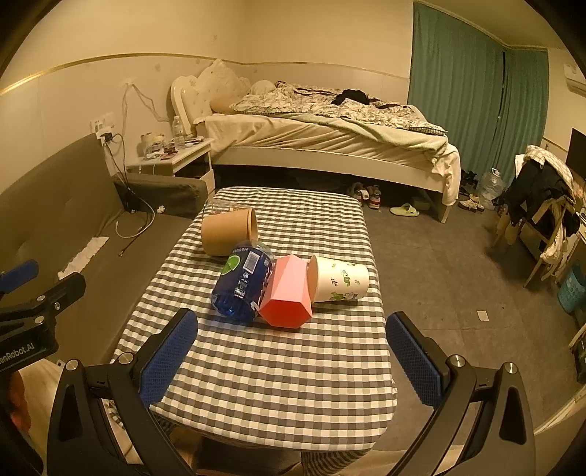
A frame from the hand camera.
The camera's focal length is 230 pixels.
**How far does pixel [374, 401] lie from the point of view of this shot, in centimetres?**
21.7 centimetres or so.

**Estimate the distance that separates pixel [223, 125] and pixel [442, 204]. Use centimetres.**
I get 170.3 centimetres.

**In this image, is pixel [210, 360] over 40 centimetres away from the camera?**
No.

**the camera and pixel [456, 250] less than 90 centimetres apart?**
No.

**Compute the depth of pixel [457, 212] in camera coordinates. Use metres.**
Around 1.690 metres.

